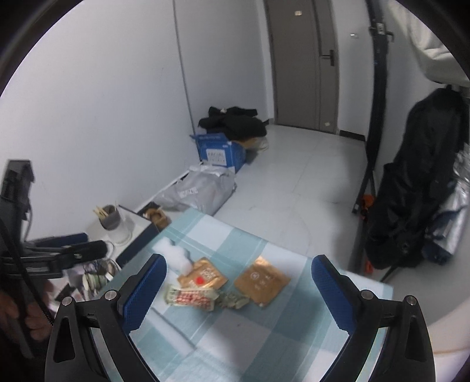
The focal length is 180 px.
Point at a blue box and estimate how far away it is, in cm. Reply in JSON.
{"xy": [216, 150], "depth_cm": 124.5}
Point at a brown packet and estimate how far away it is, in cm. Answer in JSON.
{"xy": [261, 281], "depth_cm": 25.2}
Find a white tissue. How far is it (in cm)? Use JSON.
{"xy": [175, 255], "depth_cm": 27.7}
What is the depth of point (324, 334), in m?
0.176
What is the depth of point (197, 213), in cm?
38.7
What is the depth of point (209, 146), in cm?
124.3
